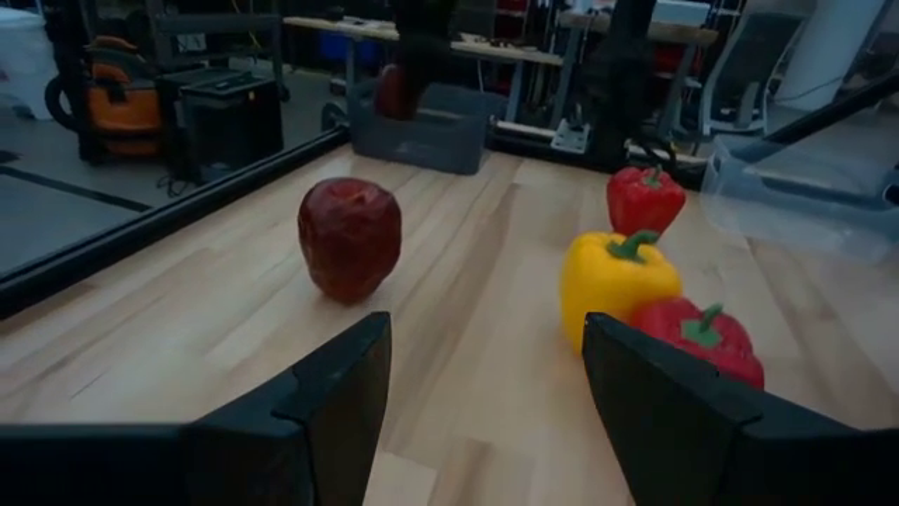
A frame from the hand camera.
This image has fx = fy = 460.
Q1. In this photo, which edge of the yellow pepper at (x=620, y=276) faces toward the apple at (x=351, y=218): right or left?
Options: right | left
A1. left

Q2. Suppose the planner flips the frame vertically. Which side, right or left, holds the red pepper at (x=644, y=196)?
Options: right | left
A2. right

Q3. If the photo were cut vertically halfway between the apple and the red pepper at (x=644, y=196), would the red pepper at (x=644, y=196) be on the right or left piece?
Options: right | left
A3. right

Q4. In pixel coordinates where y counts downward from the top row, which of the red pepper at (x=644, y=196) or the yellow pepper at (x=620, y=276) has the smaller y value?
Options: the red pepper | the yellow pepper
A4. the red pepper

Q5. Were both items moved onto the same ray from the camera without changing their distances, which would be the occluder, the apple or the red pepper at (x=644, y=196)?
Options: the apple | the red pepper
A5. the apple

